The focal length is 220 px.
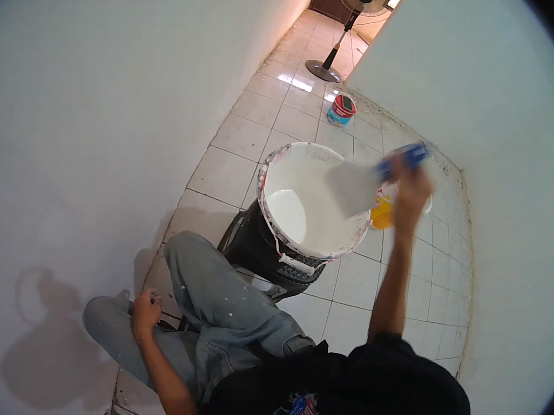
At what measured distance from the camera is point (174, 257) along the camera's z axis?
0.483 metres

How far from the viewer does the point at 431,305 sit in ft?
4.123

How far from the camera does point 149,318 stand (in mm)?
371

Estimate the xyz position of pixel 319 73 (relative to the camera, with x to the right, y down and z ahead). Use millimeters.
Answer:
(457, -1376, 1977)

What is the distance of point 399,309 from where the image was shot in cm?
31.0

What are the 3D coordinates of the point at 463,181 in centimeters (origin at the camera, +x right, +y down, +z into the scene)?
(224.5, -34.9, 196.8)

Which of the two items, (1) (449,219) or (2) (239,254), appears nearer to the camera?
(2) (239,254)

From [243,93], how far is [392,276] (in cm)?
156.1

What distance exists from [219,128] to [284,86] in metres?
0.745

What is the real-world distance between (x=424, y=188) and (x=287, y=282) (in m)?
0.468

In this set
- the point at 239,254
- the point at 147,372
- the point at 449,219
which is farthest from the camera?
the point at 449,219

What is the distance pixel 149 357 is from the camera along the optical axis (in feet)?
1.022

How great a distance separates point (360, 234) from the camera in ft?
1.600

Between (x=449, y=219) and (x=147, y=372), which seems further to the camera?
(x=449, y=219)

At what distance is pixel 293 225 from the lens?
25.48 inches

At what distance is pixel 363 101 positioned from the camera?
6.393ft

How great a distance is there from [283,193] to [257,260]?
209 millimetres

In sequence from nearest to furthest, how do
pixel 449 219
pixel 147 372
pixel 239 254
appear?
1. pixel 147 372
2. pixel 239 254
3. pixel 449 219

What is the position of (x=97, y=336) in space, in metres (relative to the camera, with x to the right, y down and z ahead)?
(-0.397, 0.287, 0.313)

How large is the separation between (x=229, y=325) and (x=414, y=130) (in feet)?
8.831

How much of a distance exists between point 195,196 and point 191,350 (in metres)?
0.819

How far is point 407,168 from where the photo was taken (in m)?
0.265
